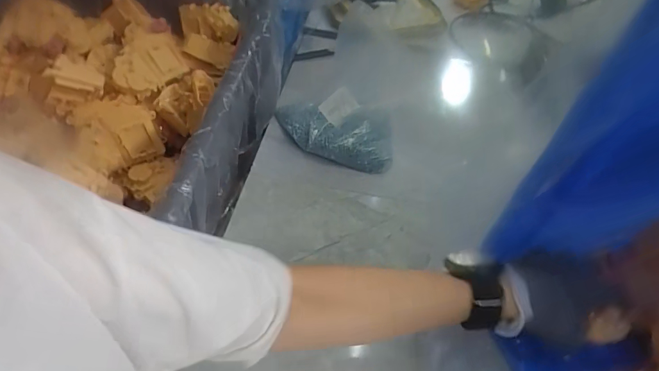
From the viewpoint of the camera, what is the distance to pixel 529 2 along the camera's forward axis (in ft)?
3.574

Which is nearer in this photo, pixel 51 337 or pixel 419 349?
pixel 51 337

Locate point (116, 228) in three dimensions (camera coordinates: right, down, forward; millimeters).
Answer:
(-109, 22, 213)

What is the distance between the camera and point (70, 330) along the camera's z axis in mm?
197

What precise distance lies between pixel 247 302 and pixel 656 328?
38.5cm

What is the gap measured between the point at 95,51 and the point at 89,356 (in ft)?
1.766

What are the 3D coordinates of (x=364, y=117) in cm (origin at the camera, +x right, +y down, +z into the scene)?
(4.8, -9.4, 57.3)

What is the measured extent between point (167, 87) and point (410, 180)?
36.3 centimetres

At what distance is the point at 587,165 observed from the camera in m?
0.352

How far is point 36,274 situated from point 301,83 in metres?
0.718

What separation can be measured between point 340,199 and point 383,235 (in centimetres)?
7.9

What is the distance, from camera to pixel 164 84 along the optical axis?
1.886ft

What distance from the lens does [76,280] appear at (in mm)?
196

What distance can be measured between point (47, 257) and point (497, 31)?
1156 millimetres

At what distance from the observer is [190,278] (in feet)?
0.803

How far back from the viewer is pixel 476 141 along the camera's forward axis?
717mm

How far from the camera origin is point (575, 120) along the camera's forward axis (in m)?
0.318

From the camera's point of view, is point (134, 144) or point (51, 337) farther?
point (134, 144)

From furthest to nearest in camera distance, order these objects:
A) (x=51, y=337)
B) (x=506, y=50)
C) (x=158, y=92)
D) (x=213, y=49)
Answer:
(x=506, y=50) → (x=213, y=49) → (x=158, y=92) → (x=51, y=337)

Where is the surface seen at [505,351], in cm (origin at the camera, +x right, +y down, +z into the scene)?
(17.3, 16.3, 40.9)

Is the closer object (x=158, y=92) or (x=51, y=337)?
(x=51, y=337)

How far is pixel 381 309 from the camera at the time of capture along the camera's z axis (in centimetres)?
32.1

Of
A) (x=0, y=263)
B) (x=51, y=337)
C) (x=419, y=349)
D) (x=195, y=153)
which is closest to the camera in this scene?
(x=0, y=263)
